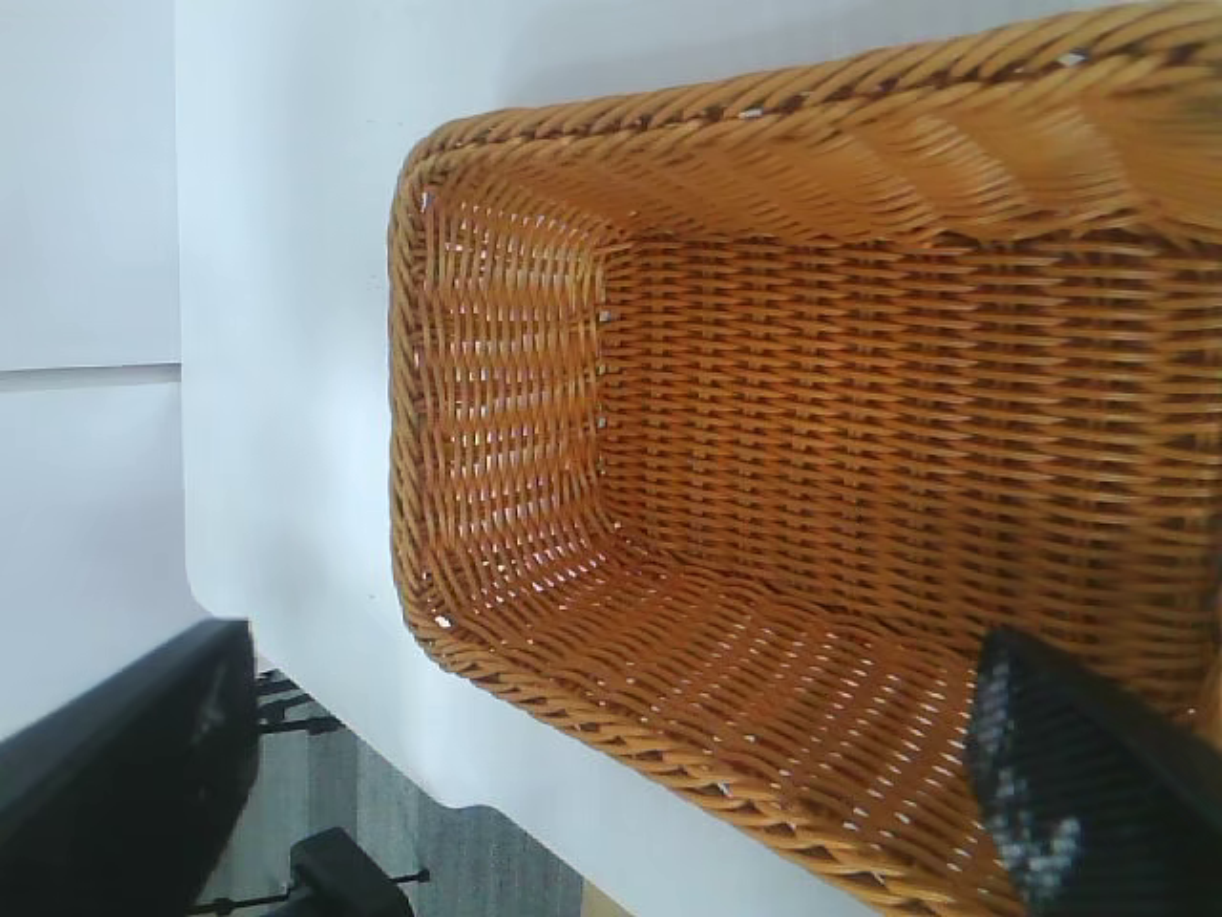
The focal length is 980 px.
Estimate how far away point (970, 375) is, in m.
0.283
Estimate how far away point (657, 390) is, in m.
0.368
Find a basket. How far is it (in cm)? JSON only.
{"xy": [804, 377], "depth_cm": 32.0}
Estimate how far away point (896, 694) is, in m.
0.283
